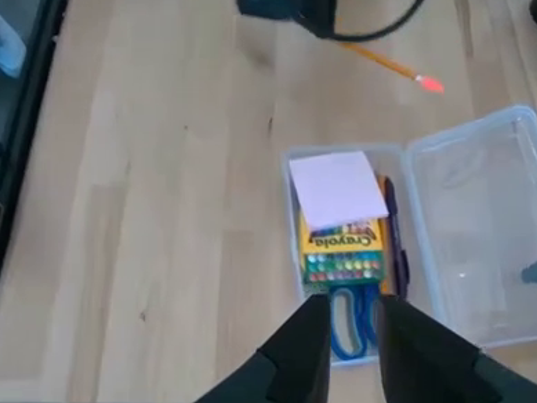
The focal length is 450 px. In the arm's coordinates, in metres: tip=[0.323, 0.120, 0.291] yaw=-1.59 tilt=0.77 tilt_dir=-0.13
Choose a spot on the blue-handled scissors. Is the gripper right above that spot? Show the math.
Blue-handled scissors: at (349, 325)
Spot straight below the gripper: (285, 397)
Error right in the picture ≈ 0.059 m
Error up in the picture ≈ 0.066 m
Picture right, in the arm's axes = (cos(yaw), sin(yaw)) = (cos(-1.59), sin(-1.59)) = (-0.019, -1.000)
Picture up, in the arm's axes = (-sin(yaw), cos(yaw)) = (1.000, -0.019)
Move = error right × picture right + error up × picture up = 0.059 × (-0.019, -1.000) + 0.066 × (1.000, -0.019) = (0.065, -0.060) m
New position = tip + move = (0.323, 0.120) + (0.065, -0.060) = (0.388, 0.060) m
Distance to move = √(0.065² + (-0.060)²) = 0.088 m
Lined up (within 0.02 m)? 0.088 ≥ 0.02, so no
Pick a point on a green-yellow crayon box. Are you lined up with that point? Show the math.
Green-yellow crayon box: at (345, 242)
Spot straight below the gripper: (285, 397)
Error right in the picture ≈ 0.048 m
Error up in the picture ≈ 0.131 m
Picture right, in the arm's axes = (cos(yaw), sin(yaw)) = (cos(-1.59), sin(-1.59)) = (-0.019, -1.000)
Picture up, in the arm's axes = (-sin(yaw), cos(yaw)) = (1.000, -0.019)
Move = error right × picture right + error up × picture up = 0.048 × (-0.019, -1.000) + 0.131 × (1.000, -0.019) = (0.130, -0.050) m
New position = tip + move = (0.323, 0.120) + (0.130, -0.050) = (0.453, 0.070) m
Distance to move = √(0.130² + (-0.050)²) = 0.139 m
Lined up (within 0.02 m)? 0.139 ≥ 0.02, so no
